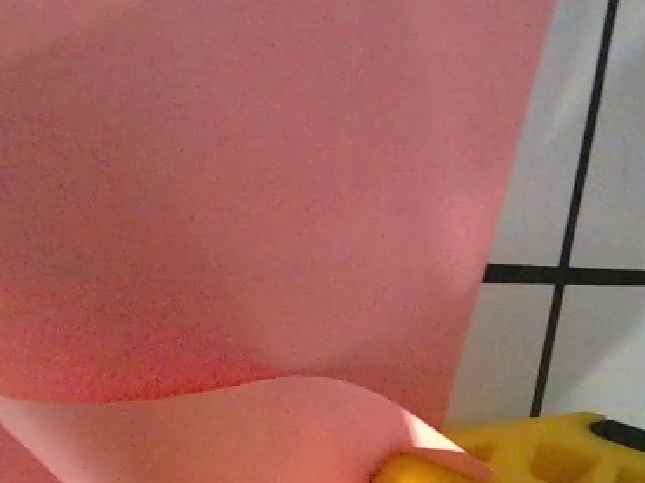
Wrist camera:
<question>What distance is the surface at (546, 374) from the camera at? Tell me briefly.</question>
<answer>Approximately 157 mm.</answer>
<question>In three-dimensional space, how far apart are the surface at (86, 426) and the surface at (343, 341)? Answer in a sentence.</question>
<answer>I get 47 mm.</answer>
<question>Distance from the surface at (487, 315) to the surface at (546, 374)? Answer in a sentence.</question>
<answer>It's about 29 mm.</answer>
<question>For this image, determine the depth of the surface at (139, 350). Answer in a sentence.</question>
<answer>The depth is 97 mm.</answer>
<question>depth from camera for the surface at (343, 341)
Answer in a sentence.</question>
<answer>The surface at (343, 341) sits about 119 mm away.</answer>
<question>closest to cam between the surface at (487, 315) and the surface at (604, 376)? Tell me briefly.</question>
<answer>Closer: the surface at (487, 315)</answer>
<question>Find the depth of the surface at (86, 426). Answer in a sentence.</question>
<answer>It's roughly 89 mm from the lens.</answer>
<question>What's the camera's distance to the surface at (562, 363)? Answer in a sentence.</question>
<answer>Its depth is about 160 mm.</answer>
